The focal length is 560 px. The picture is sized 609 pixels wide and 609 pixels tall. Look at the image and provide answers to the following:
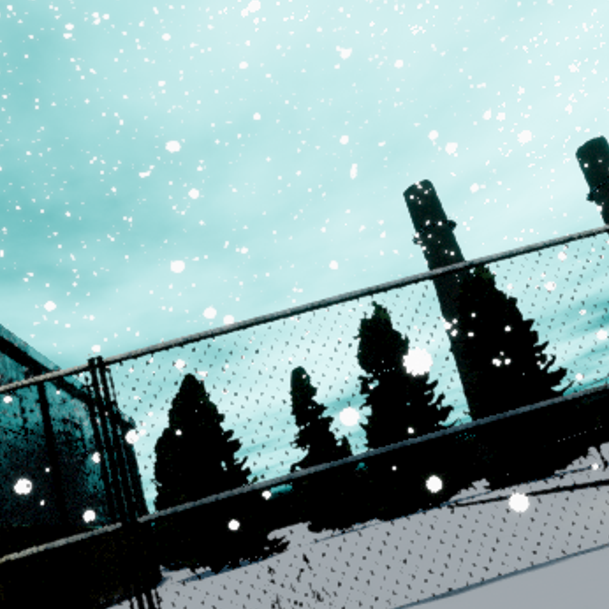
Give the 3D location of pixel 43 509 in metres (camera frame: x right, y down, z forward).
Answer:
(-14.87, 11.78, 30.27)

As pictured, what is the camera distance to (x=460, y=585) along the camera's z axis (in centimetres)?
493

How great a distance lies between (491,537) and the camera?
370 inches

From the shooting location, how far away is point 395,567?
906 centimetres

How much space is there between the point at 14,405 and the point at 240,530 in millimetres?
17990

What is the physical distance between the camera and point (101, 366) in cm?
543

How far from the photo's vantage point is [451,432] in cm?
523

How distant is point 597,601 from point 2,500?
2944 cm

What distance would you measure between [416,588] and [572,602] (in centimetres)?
245

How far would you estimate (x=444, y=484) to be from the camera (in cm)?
3205

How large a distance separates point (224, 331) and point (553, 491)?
14302 millimetres

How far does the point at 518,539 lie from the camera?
7003 millimetres

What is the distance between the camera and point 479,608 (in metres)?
3.80

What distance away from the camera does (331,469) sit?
200 inches

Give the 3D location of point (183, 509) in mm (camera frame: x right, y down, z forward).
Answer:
(-1108, 1903, 4909)

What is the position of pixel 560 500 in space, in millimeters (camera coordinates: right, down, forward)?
(6072, 4729, 12905)
